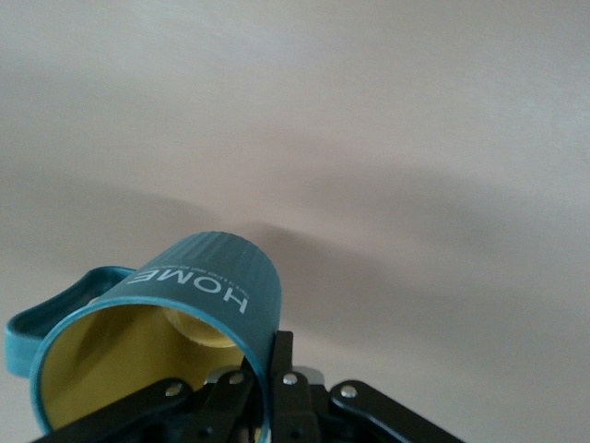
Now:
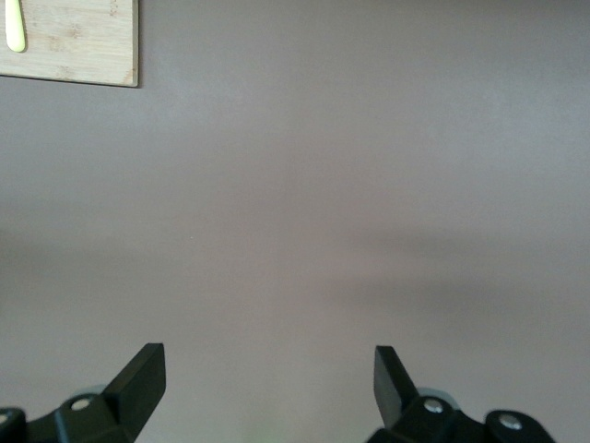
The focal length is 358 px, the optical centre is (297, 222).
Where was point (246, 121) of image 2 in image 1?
[282, 104]
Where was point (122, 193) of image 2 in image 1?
[15, 200]
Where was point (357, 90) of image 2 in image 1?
[531, 83]
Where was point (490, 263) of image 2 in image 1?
out of view
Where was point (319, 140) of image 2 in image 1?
[423, 171]
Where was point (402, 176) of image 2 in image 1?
[560, 267]
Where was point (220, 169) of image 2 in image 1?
[213, 190]
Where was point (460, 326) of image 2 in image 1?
out of view
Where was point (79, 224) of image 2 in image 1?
out of view
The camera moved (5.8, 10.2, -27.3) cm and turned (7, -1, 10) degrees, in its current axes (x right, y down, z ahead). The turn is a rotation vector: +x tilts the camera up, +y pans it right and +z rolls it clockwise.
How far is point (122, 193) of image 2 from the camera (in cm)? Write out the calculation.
In image 1: (15, 200)
Lens distortion: small
Corrected for the turn = (15, 200) rotated by (-7, 1, -10) degrees = (27, 292)
Parallax in y = 292 - 193 = 99 px
Pixels from centre = 292 - 222 = 70 px
Depth = (focal length × move down - pixels from centre × move ahead) / parallax = (358 × 10.2 - 70 × (-27.3)) / 99 = (3651.6 - (-1911)) / 99 = 5562.6 / 99 = 56.2 cm
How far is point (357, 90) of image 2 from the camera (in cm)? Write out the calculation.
In image 1: (531, 83)
Lens distortion: small
Corrected for the turn = (531, 83) rotated by (-7, 1, -10) degrees = (506, 93)
Parallax in x = 506 - 357 = 149 px
Pixels from centre = 506 - 297 = 209 px
Depth = (focal length × move right - pixels from centre × move ahead) / parallax = (358 × 5.8 - 209 × (-27.3)) / 149 = (2076.4 - (-5705.7)) / 149 = 7782.1 / 149 = 52.2 cm
